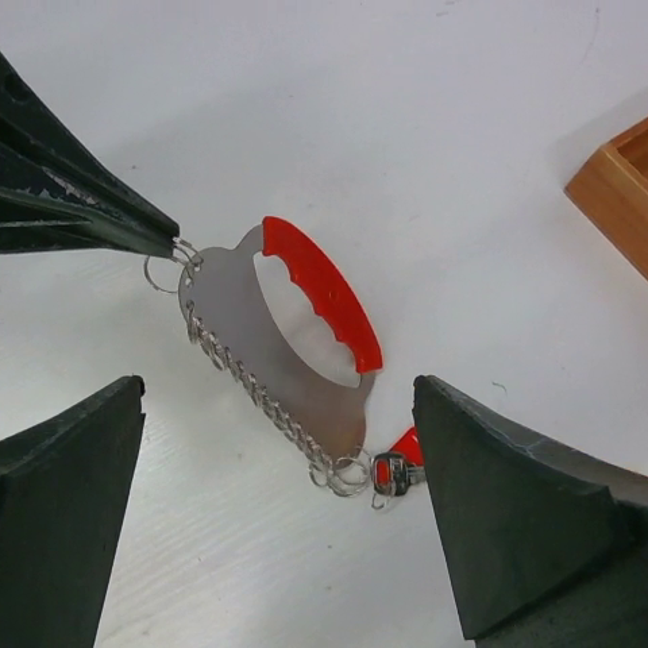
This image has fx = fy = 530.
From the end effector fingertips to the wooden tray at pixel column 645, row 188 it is 0.275 m.
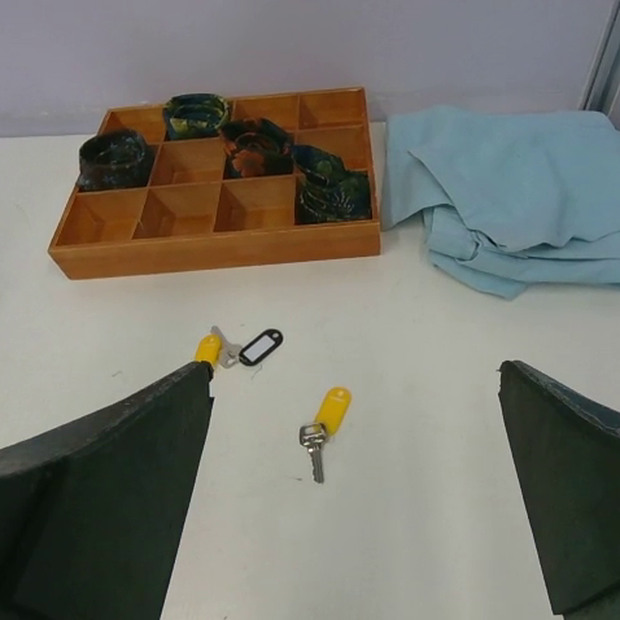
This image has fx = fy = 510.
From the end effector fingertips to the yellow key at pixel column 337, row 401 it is 0.306 m.
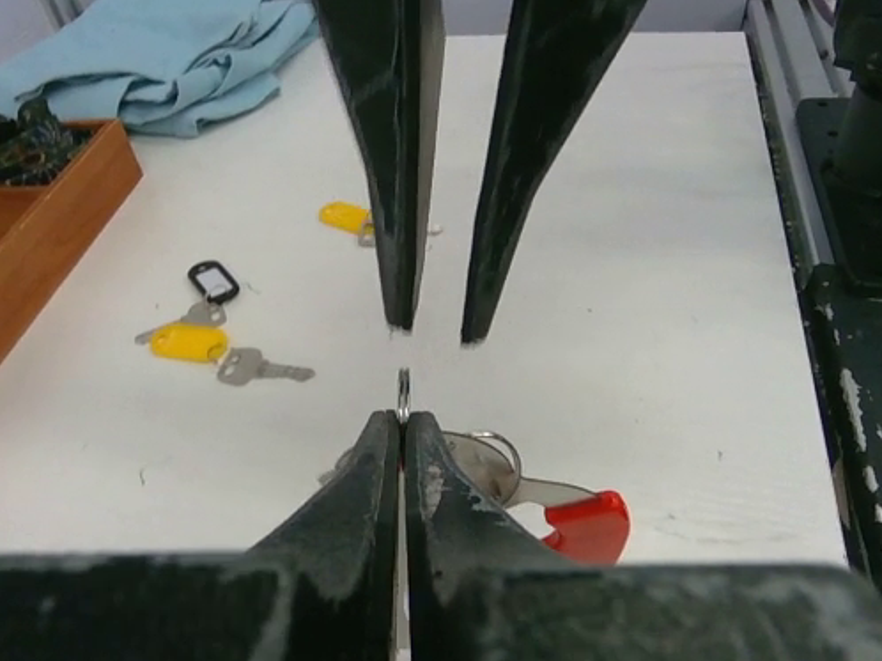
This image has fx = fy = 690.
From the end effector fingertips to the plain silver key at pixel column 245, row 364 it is 0.242 m.
